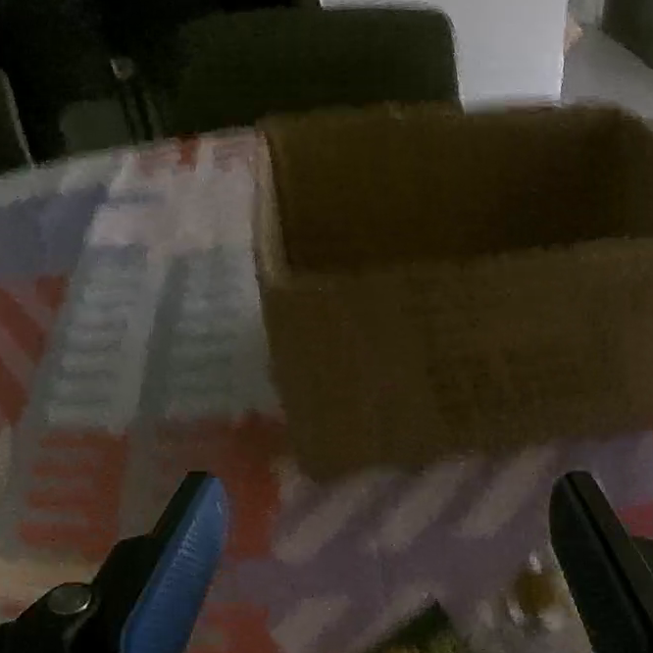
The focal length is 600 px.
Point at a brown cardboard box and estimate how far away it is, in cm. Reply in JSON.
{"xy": [512, 277], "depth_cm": 24.3}
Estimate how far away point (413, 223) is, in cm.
38.9
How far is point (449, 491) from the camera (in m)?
0.33
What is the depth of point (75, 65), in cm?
131.6
